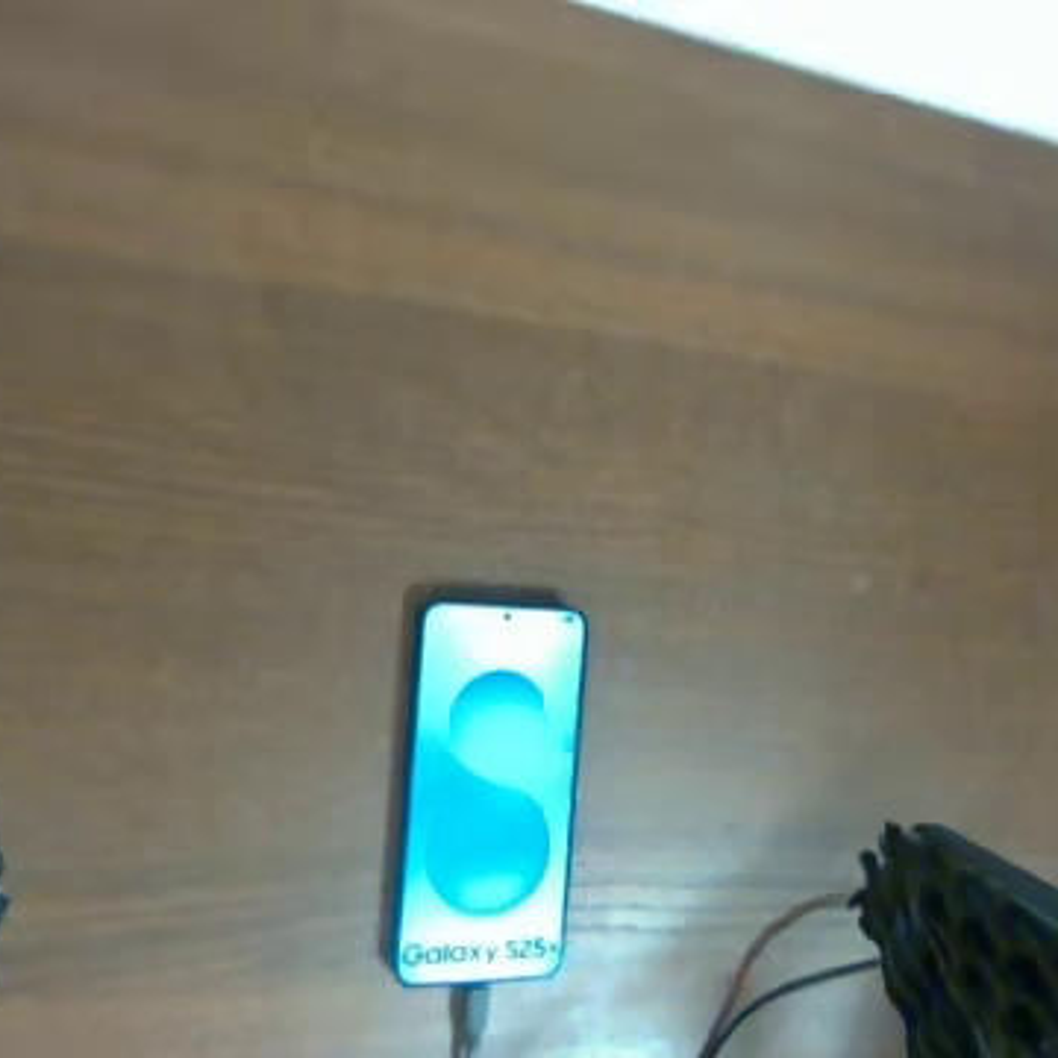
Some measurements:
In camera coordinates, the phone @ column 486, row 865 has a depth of 39.6 centimeters.
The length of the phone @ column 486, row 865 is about 15.5 centimeters.
